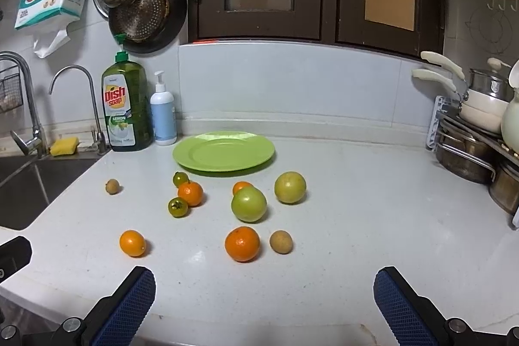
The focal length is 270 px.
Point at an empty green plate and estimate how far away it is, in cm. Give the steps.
Position in the image: (223, 151)
Endpoints: (172, 152), (275, 152)
Span in the image = 275 - 172 = 103 px
Actual span: about 22.3 cm
Depth = focal length * actual span / span in the image = 270 * 22.3 / 103 = 58.5 cm
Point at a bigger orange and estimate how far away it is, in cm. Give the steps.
Position in the image: (243, 244)
Endpoints: (235, 228), (251, 261)
Span in the image = sqrt((251 - 235)^2 + (261 - 228)^2) = 37 px
Actual span: about 4.3 cm
Depth = focal length * actual span / span in the image = 270 * 4.3 / 37 = 31.4 cm
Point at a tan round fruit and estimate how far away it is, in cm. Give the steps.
Position in the image: (281, 241)
Endpoints: (272, 233), (290, 251)
Span in the image = sqrt((290 - 272)^2 + (251 - 233)^2) = 25 px
Actual span: about 3.2 cm
Depth = focal length * actual span / span in the image = 270 * 3.2 / 25 = 34.6 cm
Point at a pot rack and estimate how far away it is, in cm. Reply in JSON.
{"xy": [485, 140], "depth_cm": 43.5}
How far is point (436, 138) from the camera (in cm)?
65.1
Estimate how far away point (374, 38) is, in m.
0.622
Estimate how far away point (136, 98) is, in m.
0.553
